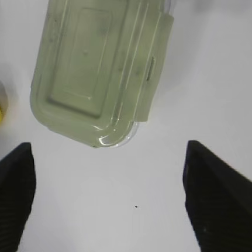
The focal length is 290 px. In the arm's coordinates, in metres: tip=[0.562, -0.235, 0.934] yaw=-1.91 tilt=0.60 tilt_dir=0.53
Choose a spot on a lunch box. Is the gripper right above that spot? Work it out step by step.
Lunch box: pixel (100, 59)
Spot straight below the gripper: (181, 121)
Gap right in the picture ≈ -0.050 m
Gap up in the picture ≈ 0.052 m
Picture right, in the arm's axes = (cos(yaw), sin(yaw)) = (cos(-1.91), sin(-1.91)) = (-0.333, -0.943)
Picture up, in the arm's axes = (-sin(yaw), cos(yaw)) = (0.943, -0.333)
Move = gap right · picture right + gap up · picture up = -0.050 · (-0.333, -0.943) + 0.052 · (0.943, -0.333) = (0.066, 0.030) m
Goal = tip + move = (0.562, -0.235) + (0.066, 0.030) = (0.628, -0.205) m
Distance to move = √(0.066² + 0.030²) = 0.072 m
Lined up (within 0.02 m)? 0.072 ≥ 0.02, so no
